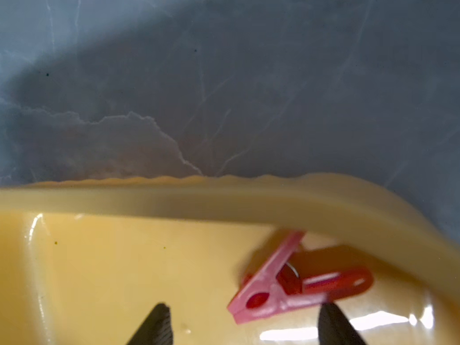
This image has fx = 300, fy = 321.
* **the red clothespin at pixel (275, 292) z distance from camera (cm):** 11
